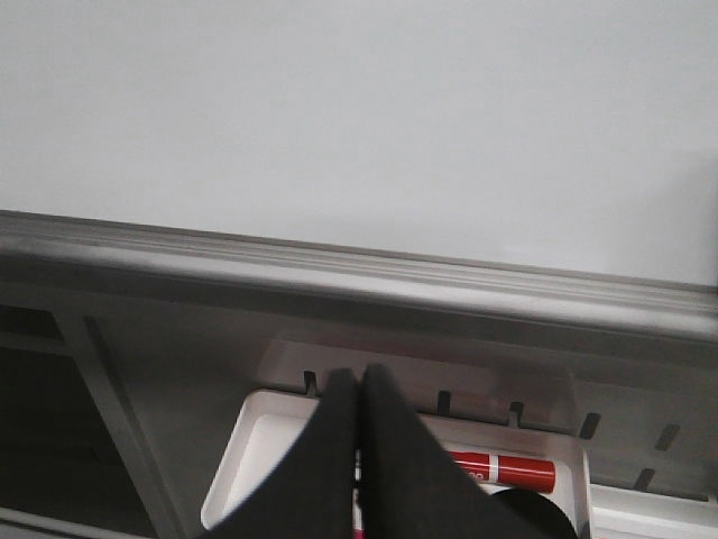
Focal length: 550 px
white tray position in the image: x=264, y=455
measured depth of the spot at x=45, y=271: 25 centimeters
